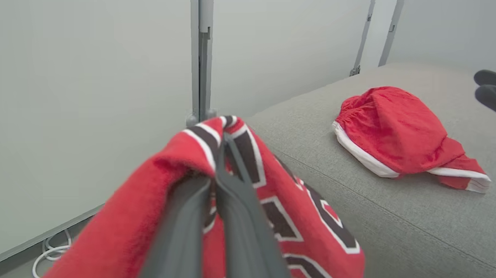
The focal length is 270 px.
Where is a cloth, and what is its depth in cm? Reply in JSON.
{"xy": [390, 132], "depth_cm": 41.8}
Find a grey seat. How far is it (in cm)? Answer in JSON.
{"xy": [469, 268], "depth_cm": 30.7}
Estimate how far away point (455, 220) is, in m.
0.34
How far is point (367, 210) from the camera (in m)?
0.39
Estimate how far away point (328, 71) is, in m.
1.35
